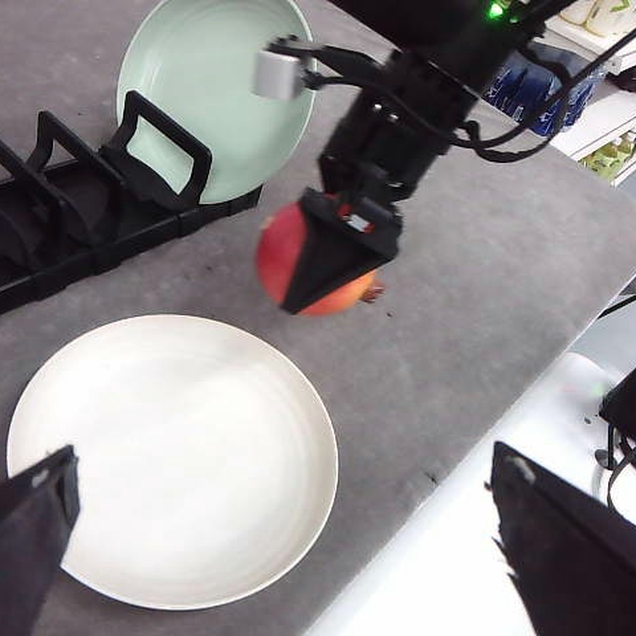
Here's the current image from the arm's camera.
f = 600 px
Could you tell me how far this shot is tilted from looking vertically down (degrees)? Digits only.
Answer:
46
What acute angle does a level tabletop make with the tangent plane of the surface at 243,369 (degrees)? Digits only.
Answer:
28
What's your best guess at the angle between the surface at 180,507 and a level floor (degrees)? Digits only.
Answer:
2
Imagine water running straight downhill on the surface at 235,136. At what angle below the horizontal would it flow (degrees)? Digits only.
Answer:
51
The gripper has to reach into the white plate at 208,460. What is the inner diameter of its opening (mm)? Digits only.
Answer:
190
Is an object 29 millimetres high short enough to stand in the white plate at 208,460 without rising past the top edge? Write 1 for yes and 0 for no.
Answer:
0
